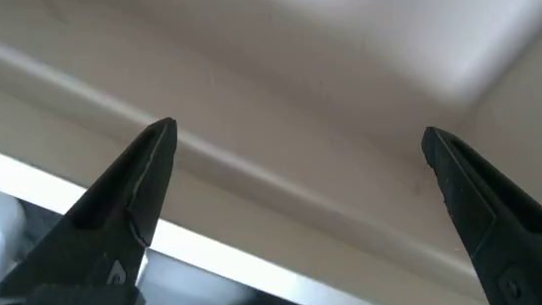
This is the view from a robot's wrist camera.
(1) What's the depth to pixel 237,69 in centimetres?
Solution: 27.0 centimetres.
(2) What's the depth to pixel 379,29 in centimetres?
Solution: 25.5 centimetres.
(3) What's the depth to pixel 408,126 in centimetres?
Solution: 29.3 centimetres.
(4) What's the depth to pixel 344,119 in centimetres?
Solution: 28.9 centimetres.
